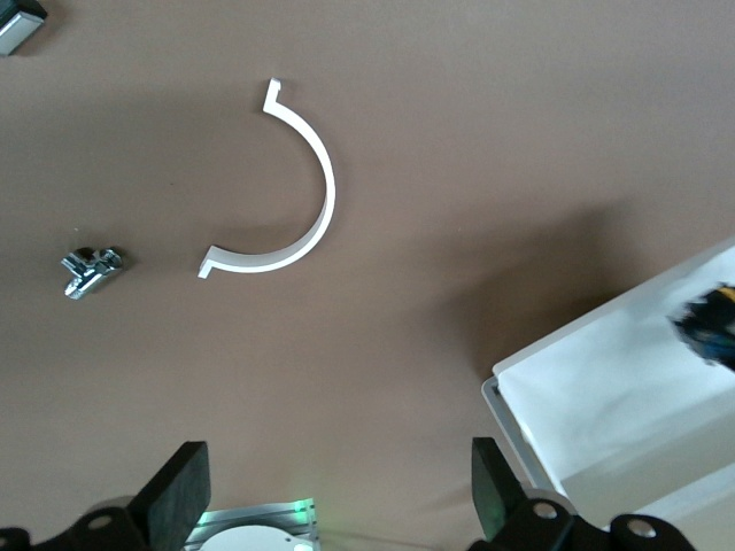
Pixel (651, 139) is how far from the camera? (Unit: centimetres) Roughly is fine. ~45 cm
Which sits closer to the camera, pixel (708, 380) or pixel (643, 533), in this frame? Pixel (643, 533)
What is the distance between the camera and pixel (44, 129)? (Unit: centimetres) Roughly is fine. ~37 cm
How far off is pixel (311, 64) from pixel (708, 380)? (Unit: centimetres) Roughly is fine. ~48 cm
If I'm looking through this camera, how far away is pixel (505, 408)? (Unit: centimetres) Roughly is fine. ~52 cm
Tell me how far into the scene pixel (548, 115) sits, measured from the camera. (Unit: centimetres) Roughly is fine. ~42 cm
